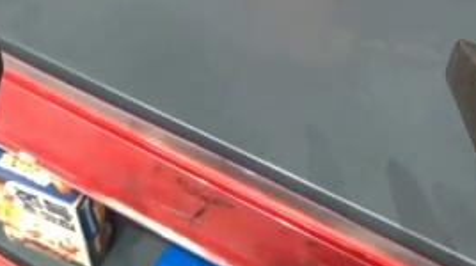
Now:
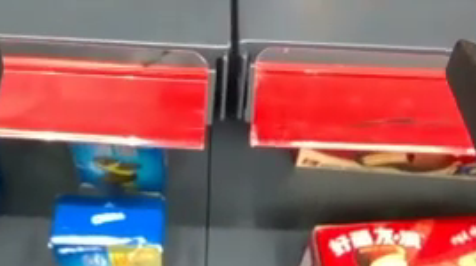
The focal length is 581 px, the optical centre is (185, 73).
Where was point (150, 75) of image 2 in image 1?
out of view
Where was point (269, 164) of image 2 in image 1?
out of view
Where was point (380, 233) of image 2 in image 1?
out of view
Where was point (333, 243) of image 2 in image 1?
out of view
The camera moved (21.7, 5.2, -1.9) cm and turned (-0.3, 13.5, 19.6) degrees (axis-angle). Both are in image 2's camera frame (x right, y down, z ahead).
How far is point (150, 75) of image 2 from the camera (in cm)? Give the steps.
Same point in image 1: out of view, so can't triangulate
Depth by eye ≈ 24.7 cm
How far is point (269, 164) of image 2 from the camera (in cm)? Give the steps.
Same point in image 1: out of view, so can't triangulate
Depth by eye ≈ 64.1 cm
